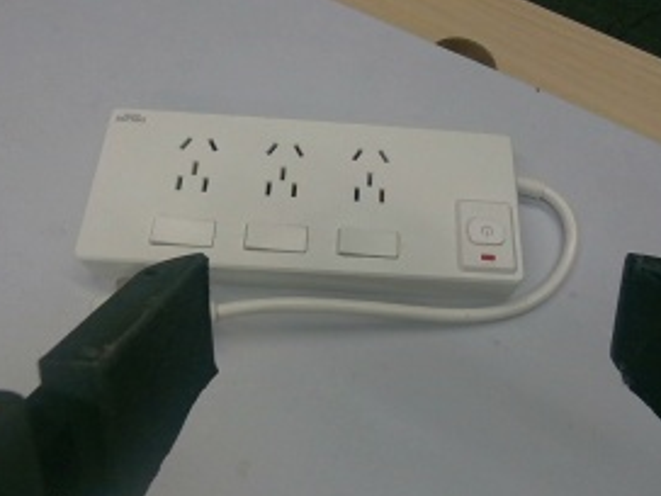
Prompt: Where along the depth axis is point (613, 173), counting from the camera? Measure in inches. Answer in JSON.
Response: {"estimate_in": 11.7}

Prompt: Where along the depth axis is point (93, 144), counting from the camera? Measure in inches. Answer in JSON.
Response: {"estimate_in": 11.9}

Prompt: Where along the depth axis is point (341, 64), counting from the camera? Measure in inches. Answer in JSON.
Response: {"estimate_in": 12.9}

